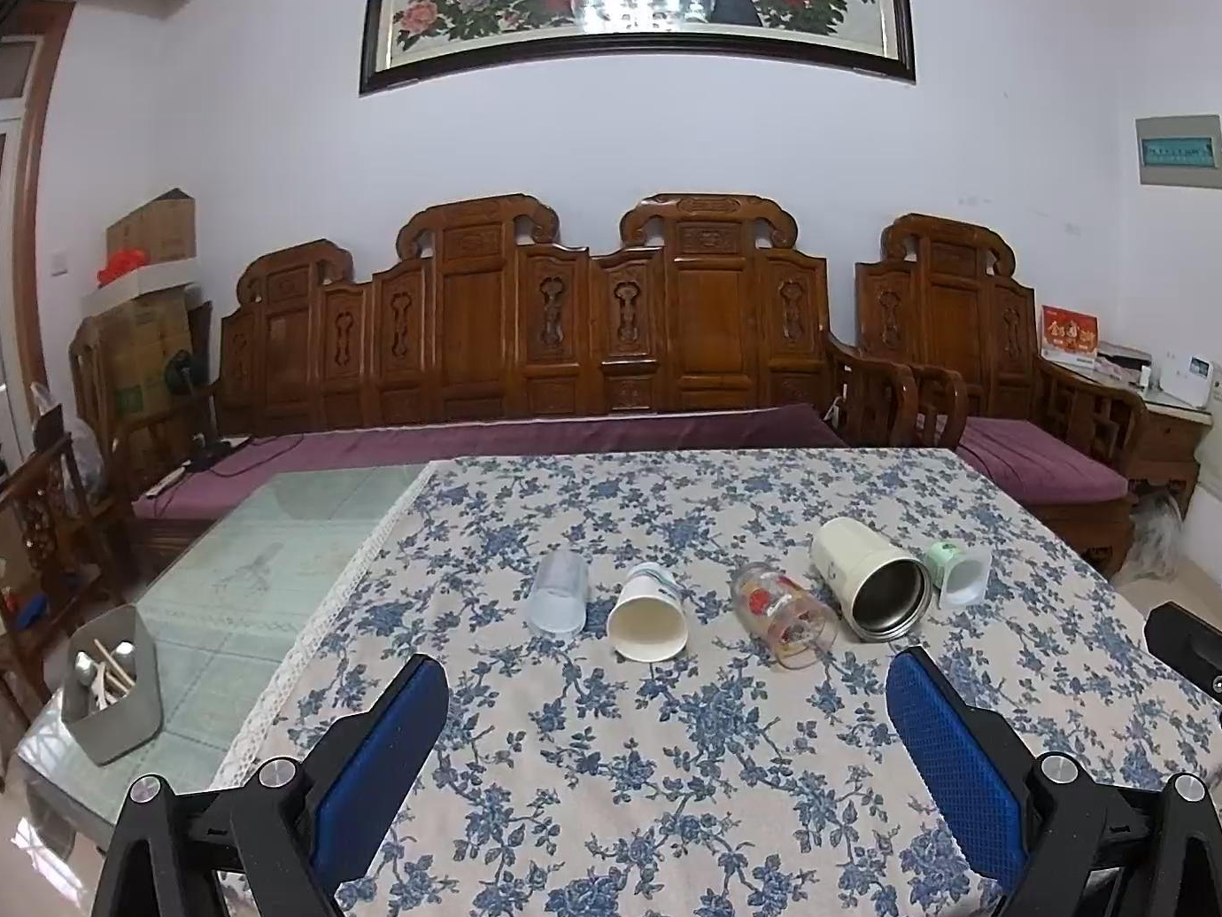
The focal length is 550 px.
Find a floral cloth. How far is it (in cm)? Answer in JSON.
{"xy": [715, 825], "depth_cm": 32.3}
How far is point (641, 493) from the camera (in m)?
0.79
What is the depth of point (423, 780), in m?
0.34
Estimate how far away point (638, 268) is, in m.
1.47
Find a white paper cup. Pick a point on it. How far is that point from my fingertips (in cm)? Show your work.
Where the fingertips would meet: at (666, 644), depth ≈ 13.1 cm
White paper cup: at (646, 625), depth ≈ 46.9 cm
Ahead = object depth - fingertip depth = 46.9 - 13.1 = 33.8 cm
Right of the fingertips ≈ -1.8 cm
Down from the fingertips ≈ 7.3 cm
Total distance = sqrt(ahead^2 + right^2 + down^2) = sqrt(33.8^2 + (-1.8)^2 + 7.3^2) = 34.6 cm
